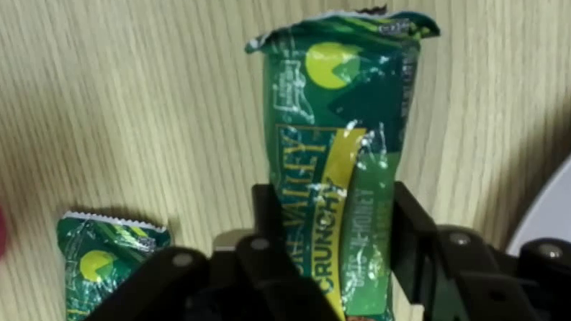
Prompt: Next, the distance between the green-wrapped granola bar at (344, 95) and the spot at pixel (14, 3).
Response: They're about 0.147 metres apart.

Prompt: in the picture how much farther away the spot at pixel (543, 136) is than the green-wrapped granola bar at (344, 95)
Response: The spot at pixel (543, 136) sits 0.080 metres further back.

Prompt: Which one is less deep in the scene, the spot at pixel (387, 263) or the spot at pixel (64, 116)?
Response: Pretty sure it's the spot at pixel (387, 263).

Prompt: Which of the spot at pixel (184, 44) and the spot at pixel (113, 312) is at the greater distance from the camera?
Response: The spot at pixel (184, 44) is the more distant one.

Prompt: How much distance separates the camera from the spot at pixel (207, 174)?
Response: 0.229 metres from the camera.

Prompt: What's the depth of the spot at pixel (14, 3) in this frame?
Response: It's 0.204 metres away.

